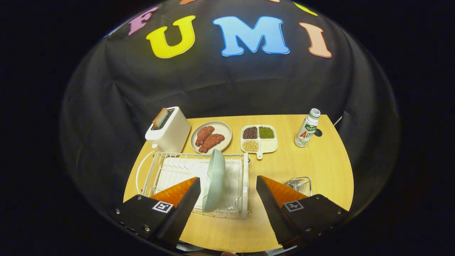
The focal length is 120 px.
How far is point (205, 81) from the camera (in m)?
0.556
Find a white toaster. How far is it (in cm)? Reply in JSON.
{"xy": [166, 136], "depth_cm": 41.8}
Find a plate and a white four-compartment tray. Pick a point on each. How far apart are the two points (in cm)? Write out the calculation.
Plate: at (221, 127), depth: about 57.7 cm
White four-compartment tray: at (269, 143), depth: about 46.5 cm
Difference across the image: about 21.9 cm
Depth difference = 57.7 - 46.5 = 11.2 cm
Straight-line distance = sqrt(difference across the image^2 + depth difference^2) = sqrt(21.9^2 + 11.2^2) = 24.6 cm
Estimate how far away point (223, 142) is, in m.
0.514
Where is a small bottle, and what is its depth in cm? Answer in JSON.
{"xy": [305, 133], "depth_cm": 37.0}
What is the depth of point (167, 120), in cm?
45.1
